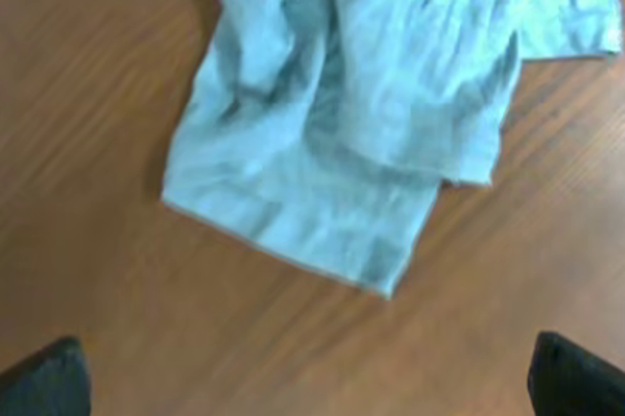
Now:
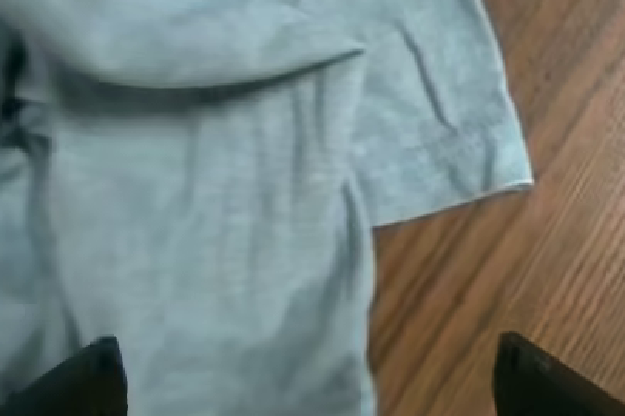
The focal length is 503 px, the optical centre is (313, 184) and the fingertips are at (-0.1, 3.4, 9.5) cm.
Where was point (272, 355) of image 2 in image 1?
[444, 111]
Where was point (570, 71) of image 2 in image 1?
out of view
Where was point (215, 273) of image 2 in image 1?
[434, 49]
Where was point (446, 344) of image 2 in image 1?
[540, 135]
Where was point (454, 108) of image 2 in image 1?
[583, 1]
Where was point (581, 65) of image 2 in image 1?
out of view
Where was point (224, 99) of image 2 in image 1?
out of view
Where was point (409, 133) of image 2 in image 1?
[553, 9]
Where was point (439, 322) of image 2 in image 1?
[539, 122]
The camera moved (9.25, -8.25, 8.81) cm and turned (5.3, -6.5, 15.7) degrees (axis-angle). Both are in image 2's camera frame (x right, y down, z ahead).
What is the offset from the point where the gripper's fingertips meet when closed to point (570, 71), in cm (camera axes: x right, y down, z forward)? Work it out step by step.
Match in image 1: out of view, so can't triangulate
Estimated depth ≈ 14.8 cm
Right of the camera = (x - centre x) × depth / focal length = (570 - 313) × 14.8 / 503 = 7.6 cm
Down from the camera = (y - centre y) × depth / focal length = (71 - 184) × 14.8 / 503 = -3.3 cm
Offset = (right, down, depth) - fingertips = (7.6, -3.3, 14.8) - (-0.1, 3.4, 9.5) = (7.7, -6.7, 5.3) cm
Between the fingers? no
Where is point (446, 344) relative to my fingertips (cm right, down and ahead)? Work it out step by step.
Match in image 1: (540, 135)
Lens distortion: small
Without the rotation = (540, 135) rotated by (-5.3, 6.5, -15.7) degrees = (592, 109)
Disparity in y = 109 - 344 = -235 px
Pixels from centre = 109 - 184 = -75 px
Depth = (focal length × move down - pixels from centre × move ahead) / disparity = (503 × (-8.25) - (-75) × 8.81) / (-235) = (-4149.75 - (-660.75)) / (-235) = -3489 / (-235) = 14.8 cm
Right of the camera = (x - centre x) × depth / focal length = (446 - 313) × 14.8 / 503 = 3.9 cm
Down from the camera = (y - centre y) × depth / focal length = (344 - 184) × 14.8 / 503 = 4.7 cm
Offset = (right, down, depth) - fingertips = (3.9, 4.7, 14.8) - (-0.1, 3.4, 9.5) = (4.0, 1.3, 5.3) cm
Between the fingers? no
